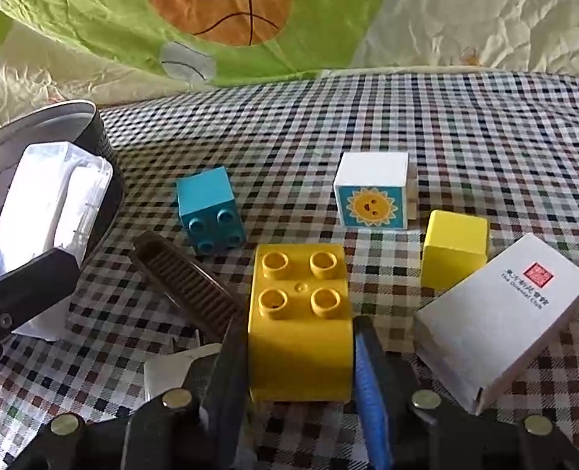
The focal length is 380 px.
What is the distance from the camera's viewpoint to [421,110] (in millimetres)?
305

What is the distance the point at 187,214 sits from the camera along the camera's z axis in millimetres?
197

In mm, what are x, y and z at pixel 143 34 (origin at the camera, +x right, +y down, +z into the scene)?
(-171, -231, 372)

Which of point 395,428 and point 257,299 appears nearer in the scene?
point 395,428

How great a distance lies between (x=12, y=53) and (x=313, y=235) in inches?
20.31

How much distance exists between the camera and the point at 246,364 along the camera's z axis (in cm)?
10.4

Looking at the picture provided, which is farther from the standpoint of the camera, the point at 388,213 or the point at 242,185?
the point at 242,185

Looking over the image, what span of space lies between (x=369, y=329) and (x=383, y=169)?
0.111m

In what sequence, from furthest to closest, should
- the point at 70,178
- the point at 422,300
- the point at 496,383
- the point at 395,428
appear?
the point at 422,300 → the point at 70,178 → the point at 496,383 → the point at 395,428

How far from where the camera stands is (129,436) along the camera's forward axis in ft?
0.209

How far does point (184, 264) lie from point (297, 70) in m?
0.291

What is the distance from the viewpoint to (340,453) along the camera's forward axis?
123mm

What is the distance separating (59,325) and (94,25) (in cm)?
39.2

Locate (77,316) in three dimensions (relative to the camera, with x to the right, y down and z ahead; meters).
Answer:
(-0.123, 0.048, 0.193)

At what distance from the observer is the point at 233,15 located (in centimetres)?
34.5

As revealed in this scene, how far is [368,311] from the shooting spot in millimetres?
170

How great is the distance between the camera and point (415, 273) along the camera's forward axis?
0.182 m
